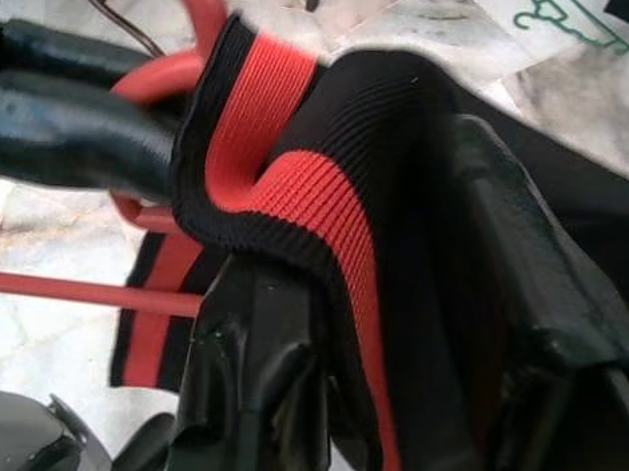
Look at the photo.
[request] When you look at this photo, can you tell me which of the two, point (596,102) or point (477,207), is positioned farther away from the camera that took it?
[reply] Point (596,102)
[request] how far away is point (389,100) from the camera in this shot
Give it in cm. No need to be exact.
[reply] 8 cm
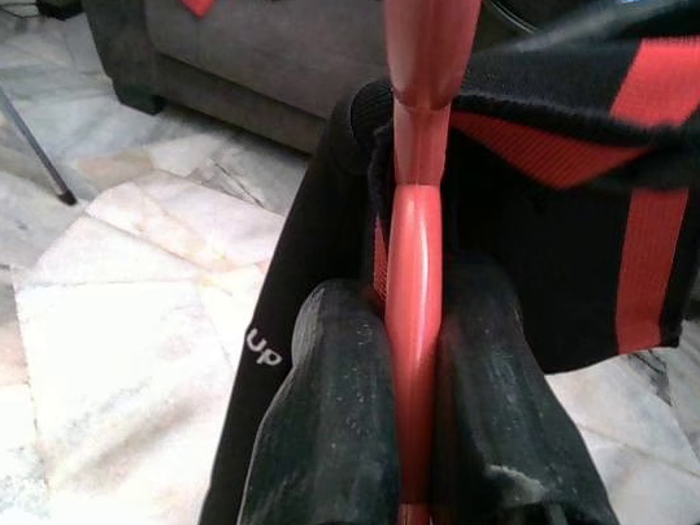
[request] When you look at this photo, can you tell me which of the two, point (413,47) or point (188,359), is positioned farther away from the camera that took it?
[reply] Point (188,359)
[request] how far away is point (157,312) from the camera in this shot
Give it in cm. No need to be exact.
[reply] 102 cm
